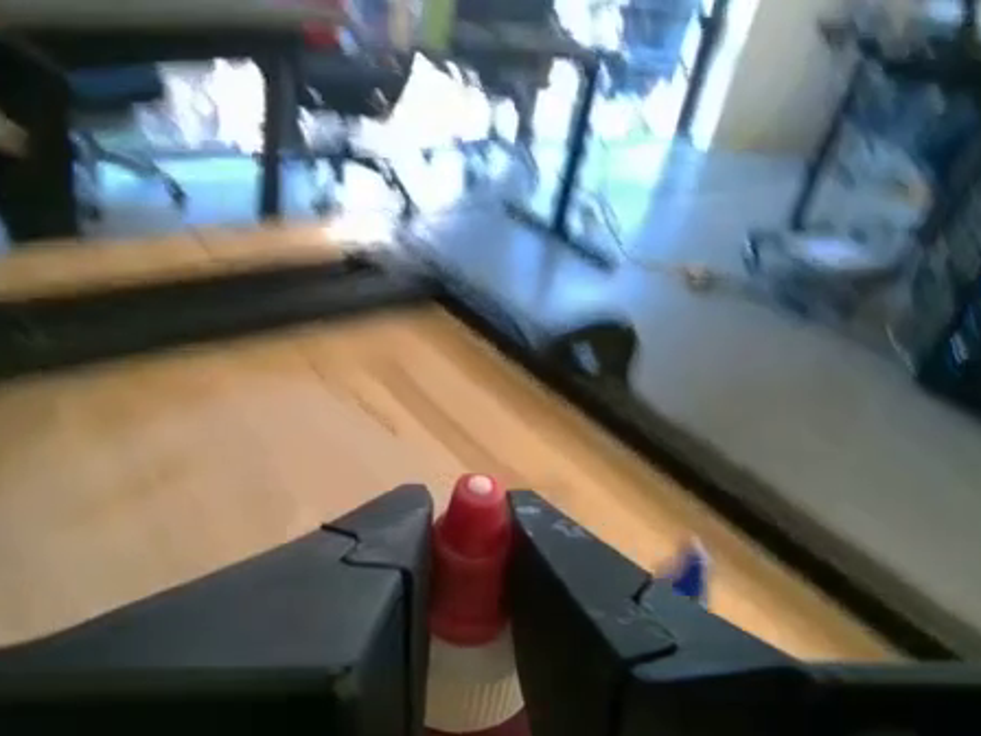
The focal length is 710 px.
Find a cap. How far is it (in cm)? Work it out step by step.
Position in the image: (471, 533)
Opposite edges: (466, 645), (474, 474)
Size in the image = sqrt((474 - 466)**2 + (645 - 474)**2) = 171 px
True size ~ 2.3 cm
Depth = focal length * true size / size in the image = 710 * 2.3 / 171 = 9.5 cm
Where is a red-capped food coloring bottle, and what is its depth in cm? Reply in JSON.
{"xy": [476, 721], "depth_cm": 10.1}
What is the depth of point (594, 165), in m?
4.160
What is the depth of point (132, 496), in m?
0.323
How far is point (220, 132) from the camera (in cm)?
311.2
